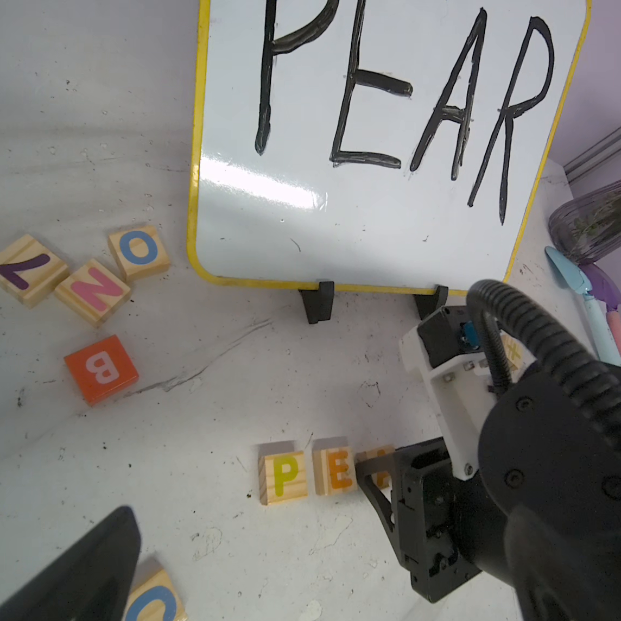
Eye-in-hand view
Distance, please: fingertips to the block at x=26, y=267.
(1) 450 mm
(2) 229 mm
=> 2
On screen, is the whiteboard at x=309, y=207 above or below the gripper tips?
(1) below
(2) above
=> 2
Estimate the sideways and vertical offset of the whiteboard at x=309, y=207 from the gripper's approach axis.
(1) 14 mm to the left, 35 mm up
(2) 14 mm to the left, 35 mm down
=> 1
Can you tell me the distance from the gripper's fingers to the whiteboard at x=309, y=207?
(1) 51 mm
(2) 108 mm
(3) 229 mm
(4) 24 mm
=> 3
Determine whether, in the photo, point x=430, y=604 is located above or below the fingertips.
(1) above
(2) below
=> 2
